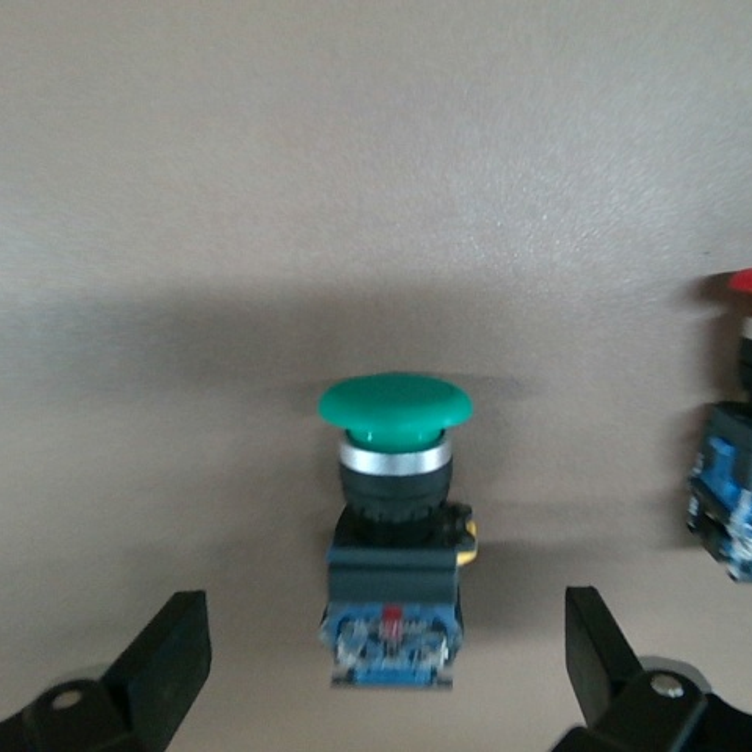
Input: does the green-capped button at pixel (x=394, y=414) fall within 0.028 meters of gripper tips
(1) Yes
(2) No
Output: 2
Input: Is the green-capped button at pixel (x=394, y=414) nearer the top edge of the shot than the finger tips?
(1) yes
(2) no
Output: 1
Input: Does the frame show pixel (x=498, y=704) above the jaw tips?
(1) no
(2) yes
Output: 1
